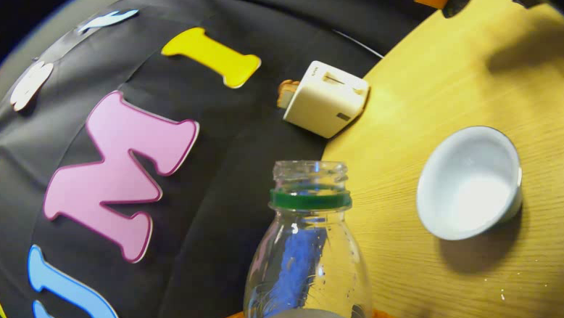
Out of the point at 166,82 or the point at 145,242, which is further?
the point at 166,82

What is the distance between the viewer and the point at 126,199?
40.6 centimetres

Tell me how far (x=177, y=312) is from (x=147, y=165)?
14.24 inches

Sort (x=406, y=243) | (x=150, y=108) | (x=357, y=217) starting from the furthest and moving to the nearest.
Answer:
(x=150, y=108) > (x=357, y=217) > (x=406, y=243)

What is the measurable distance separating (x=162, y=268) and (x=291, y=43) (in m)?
0.662

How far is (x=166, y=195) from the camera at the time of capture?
444 millimetres

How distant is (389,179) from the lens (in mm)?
267

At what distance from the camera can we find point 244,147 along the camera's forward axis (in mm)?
543

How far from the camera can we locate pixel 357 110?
1.578 ft

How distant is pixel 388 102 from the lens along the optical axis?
1.258 feet

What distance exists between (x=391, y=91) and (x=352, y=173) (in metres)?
0.194

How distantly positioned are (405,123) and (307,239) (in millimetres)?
288

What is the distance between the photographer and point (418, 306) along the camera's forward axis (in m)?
0.115

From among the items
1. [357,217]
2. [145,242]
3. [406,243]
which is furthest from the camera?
[145,242]

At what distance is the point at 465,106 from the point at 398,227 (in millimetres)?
165

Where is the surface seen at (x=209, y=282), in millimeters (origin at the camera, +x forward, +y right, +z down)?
(404, -162, 280)

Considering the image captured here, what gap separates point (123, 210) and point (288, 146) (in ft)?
1.380

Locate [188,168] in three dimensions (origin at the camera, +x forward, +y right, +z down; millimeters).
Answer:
(481, -206, 17)

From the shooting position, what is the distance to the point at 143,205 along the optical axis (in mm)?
418

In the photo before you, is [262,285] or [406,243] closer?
[262,285]

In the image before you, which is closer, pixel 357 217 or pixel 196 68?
pixel 357 217

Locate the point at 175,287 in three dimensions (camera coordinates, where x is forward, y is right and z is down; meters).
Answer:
(0.376, -0.235, 0.283)

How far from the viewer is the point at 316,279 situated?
0.224 ft
